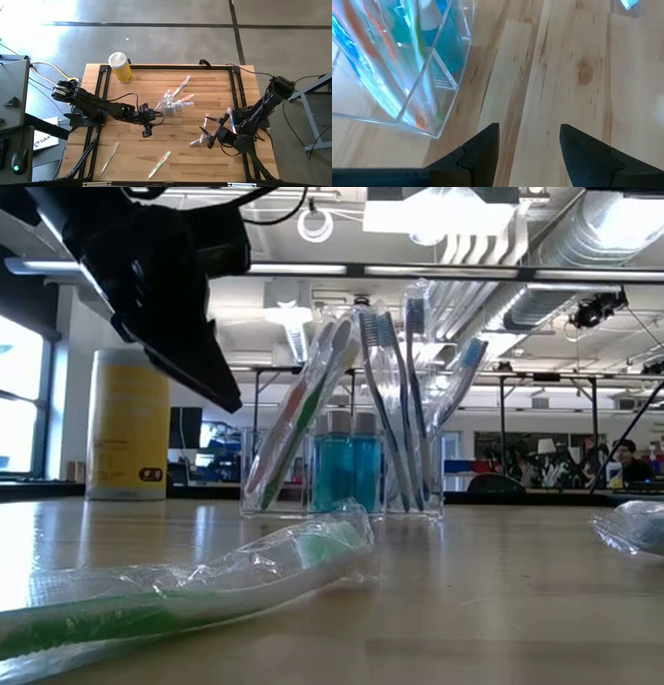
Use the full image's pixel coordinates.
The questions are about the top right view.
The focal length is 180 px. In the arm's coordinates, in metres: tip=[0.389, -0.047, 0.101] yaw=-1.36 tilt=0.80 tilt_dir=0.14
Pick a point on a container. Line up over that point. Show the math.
Container: pixel (405, 73)
Going straight down, the gripper lands at: (518, 157)
Gap right in the image ≈ -0.089 m
Gap up in the image ≈ 0.048 m
Image right, in the arm's axes = (cos(yaw), sin(yaw)) = (cos(-1.36), sin(-1.36)) = (0.209, -0.978)
Image up, in the arm's axes = (-sin(yaw), cos(yaw)) = (0.978, 0.209)
Move = gap right * image right + gap up * image up = -0.089 * (0.209, -0.978) + 0.048 * (0.978, 0.209) = (0.028, 0.097) m
Goal = tip + move = (0.389, -0.047) + (0.028, 0.097) = (0.417, 0.050) m
Length of the move = sqrt(0.028^2 + 0.097^2) = 0.101 m
Lined up before the move (within 0.02 m)? 0.101 >= 0.02, so no
